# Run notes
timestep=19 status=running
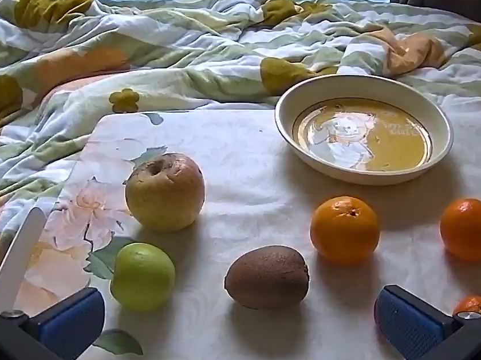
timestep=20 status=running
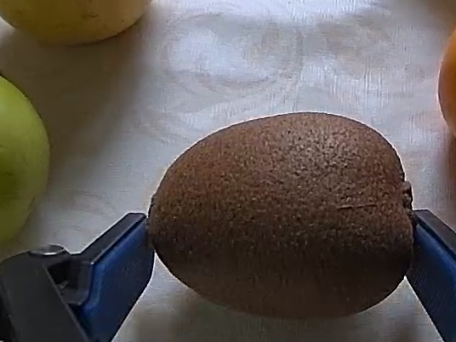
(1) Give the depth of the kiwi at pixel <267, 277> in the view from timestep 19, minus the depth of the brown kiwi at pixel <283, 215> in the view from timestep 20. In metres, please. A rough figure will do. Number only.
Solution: 0.18
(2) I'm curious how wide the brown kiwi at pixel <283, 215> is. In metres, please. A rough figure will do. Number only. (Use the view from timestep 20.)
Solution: 0.05
